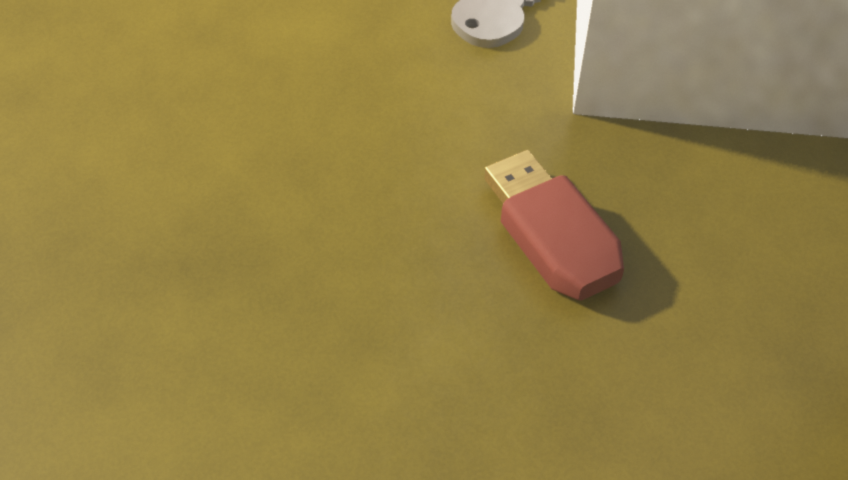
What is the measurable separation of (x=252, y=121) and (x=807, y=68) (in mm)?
135

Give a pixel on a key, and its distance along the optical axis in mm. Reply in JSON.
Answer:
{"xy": [489, 21], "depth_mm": 290}

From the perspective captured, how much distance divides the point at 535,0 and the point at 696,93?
0.058 meters

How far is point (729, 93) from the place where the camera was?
26.2 centimetres

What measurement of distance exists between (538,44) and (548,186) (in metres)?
0.058

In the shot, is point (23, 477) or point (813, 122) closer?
point (23, 477)

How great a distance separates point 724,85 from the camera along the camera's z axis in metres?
0.260

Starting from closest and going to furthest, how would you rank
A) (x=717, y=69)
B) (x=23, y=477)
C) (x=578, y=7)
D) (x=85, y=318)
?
(x=23, y=477)
(x=85, y=318)
(x=717, y=69)
(x=578, y=7)

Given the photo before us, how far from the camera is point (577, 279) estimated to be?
232mm

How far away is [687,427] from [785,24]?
94 millimetres

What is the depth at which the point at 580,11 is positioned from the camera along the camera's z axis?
282mm

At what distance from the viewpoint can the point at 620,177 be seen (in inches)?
10.25

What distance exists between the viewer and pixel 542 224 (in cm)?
24.0

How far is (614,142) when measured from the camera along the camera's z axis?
26.7 centimetres

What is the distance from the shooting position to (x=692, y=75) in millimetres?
258

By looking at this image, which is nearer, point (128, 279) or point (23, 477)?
point (23, 477)

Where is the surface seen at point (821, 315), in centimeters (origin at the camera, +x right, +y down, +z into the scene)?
(8.7, 1.7, 23.7)

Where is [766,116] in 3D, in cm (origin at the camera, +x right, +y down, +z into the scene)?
(8.5, -3.1, 26.6)
